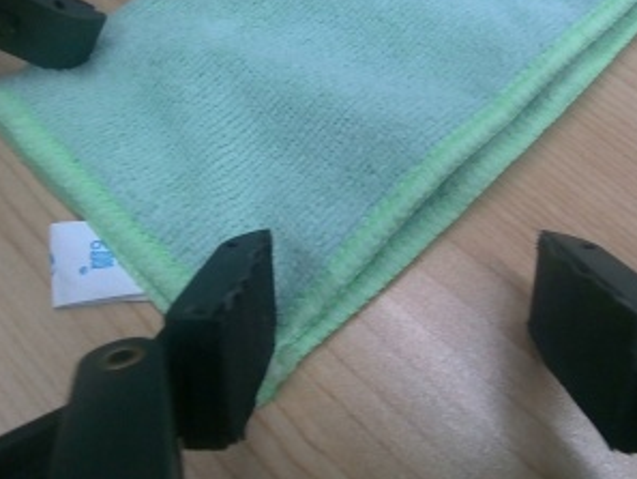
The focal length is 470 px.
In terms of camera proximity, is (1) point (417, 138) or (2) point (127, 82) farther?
(2) point (127, 82)

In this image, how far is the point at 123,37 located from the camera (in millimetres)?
151

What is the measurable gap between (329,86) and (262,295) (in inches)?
2.79

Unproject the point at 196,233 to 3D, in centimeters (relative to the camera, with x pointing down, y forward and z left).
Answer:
(-0.1, 10.5, 2.6)

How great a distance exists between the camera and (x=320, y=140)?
0.12 m

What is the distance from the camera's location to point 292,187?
0.12 metres

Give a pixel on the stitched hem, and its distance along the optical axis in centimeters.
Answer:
(415,200), 11.3 centimeters

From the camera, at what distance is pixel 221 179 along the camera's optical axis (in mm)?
124

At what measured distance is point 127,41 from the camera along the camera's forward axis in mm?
150

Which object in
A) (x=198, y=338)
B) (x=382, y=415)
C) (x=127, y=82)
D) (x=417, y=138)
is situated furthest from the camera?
(x=127, y=82)

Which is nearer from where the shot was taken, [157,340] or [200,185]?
[157,340]

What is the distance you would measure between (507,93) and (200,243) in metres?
0.09

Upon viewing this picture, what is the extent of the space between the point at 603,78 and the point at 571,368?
100 millimetres

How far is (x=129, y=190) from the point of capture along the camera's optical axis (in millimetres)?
127

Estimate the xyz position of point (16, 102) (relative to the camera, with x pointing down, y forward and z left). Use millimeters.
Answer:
(-40, 143, 87)

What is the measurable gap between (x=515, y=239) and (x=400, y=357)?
42 mm

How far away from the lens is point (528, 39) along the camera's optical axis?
0.13 metres

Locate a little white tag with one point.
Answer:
(86,265)

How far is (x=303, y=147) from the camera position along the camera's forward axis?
125mm
